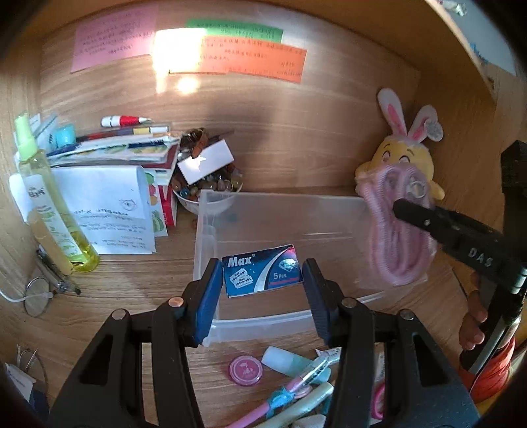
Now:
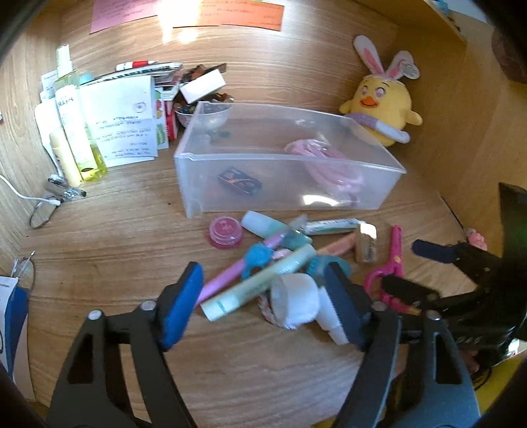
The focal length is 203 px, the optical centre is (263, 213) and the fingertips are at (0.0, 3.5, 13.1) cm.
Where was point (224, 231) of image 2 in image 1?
[246, 375]
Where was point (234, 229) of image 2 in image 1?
[255, 372]
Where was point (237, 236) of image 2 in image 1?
[258, 376]
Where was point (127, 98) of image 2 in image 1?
[111, 193]
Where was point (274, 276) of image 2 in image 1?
[295, 419]
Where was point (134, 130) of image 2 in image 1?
[126, 225]
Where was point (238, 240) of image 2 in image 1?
[260, 377]
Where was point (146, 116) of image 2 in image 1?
[138, 214]
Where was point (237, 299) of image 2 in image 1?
out of view
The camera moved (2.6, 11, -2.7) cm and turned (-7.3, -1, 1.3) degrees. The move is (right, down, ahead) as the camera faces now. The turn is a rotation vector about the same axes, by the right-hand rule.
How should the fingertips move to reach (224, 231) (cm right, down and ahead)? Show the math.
Same point in image 1: (246, 375)
Lens distortion: too large to triangulate
Depth ≈ 18.5 cm
Right of the camera = (x − centre x) × depth ÷ focal length = (224 − 263) × 18.5 ÷ 203 = -3.6 cm
Down from the camera = (y − centre y) × depth ÷ focal length = (231 − 213) × 18.5 ÷ 203 = 1.6 cm
Offset = (right, down, depth) − fingertips = (-3.6, 1.6, 18.5) − (0.0, 3.5, 13.1) = (-3.6, -1.9, 5.4) cm
Between the fingers? no
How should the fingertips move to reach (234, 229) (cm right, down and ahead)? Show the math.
Same point in image 1: (255, 372)
Lens distortion: too large to triangulate
Depth ≈ 18.8 cm
Right of the camera = (x − centre x) × depth ÷ focal length = (234 − 263) × 18.8 ÷ 203 = -2.7 cm
Down from the camera = (y − centre y) × depth ÷ focal length = (229 − 213) × 18.8 ÷ 203 = 1.5 cm
Offset = (right, down, depth) − fingertips = (-2.7, 1.5, 18.8) − (0.0, 3.5, 13.1) = (-2.7, -2.0, 5.7) cm
Between the fingers? no
